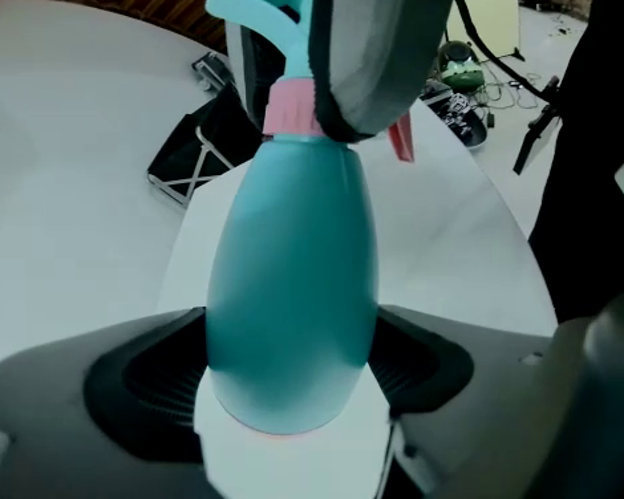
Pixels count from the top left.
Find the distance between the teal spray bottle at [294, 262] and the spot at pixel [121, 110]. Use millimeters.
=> 1579 mm
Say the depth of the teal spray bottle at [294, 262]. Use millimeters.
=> 56 mm
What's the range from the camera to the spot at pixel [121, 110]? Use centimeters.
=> 71.4 cm
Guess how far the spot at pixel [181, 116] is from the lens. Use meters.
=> 1.192 m
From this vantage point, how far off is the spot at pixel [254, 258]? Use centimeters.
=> 5.7 cm
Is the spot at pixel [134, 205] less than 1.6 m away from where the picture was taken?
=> yep
